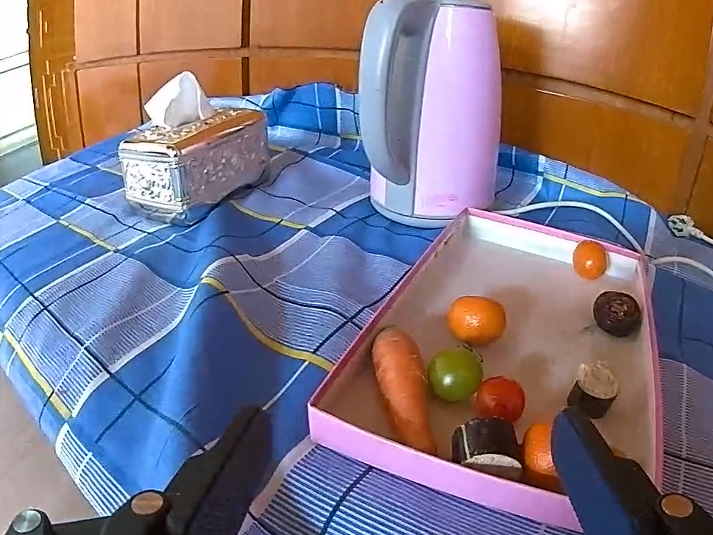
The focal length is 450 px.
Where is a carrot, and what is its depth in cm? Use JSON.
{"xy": [399, 369], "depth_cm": 25.8}
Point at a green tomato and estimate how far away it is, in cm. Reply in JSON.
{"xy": [452, 372], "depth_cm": 25.8}
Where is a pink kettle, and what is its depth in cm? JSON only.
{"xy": [428, 93], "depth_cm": 39.9}
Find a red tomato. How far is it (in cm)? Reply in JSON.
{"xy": [497, 399], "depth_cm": 24.9}
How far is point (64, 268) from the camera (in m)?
0.37
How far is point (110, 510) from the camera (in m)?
0.19
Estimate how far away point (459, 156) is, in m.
0.44
